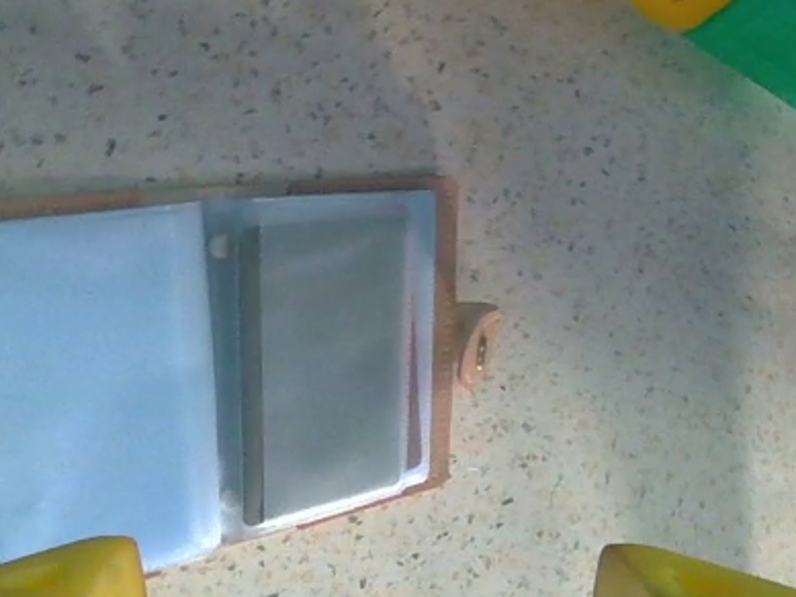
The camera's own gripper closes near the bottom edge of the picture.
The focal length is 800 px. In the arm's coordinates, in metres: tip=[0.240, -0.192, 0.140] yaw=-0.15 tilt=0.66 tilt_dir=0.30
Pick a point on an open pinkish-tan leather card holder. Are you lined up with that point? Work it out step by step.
Open pinkish-tan leather card holder: pixel (70, 389)
Spot straight below the gripper: (79, 349)
Gap right in the picture: about -0.003 m
Gap up in the picture: about -0.009 m
Picture right, in the arm's axes = (cos(yaw), sin(yaw)) = (cos(-0.15), sin(-0.15)) = (0.989, -0.149)
Picture up, in the arm's axes = (-sin(yaw), cos(yaw)) = (0.149, 0.989)
Move = gap right * picture right + gap up * picture up = -0.003 * (0.989, -0.149) + (-0.009) * (0.149, 0.989) = (-0.004, -0.008) m
Goal = tip + move = (0.240, -0.192) + (-0.004, -0.008) = (0.236, -0.200) m
Length of the move = sqrt((-0.004)^2 + (-0.008)^2) = 0.009 m
Lined up (within 0.02 m)? 0.009 < 0.02, so yes
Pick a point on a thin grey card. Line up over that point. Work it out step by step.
Thin grey card: pixel (326, 366)
Spot straight below the gripper: (79, 349)
Gap right in the picture: about 0.068 m
Gap up in the picture: about -0.015 m
Picture right, in the arm's axes = (cos(yaw), sin(yaw)) = (cos(-0.15), sin(-0.15)) = (0.989, -0.149)
Picture up, in the arm's axes = (-sin(yaw), cos(yaw)) = (0.149, 0.989)
Move = gap right * picture right + gap up * picture up = 0.068 * (0.989, -0.149) + (-0.015) * (0.149, 0.989) = (0.065, -0.025) m
Goal = tip + move = (0.240, -0.192) + (0.065, -0.025) = (0.305, -0.217) m
Length of the move = sqrt(0.065^2 + (-0.025)^2) = 0.070 m
Already lined up (within 0.02 m)? 0.070 >= 0.02, so no
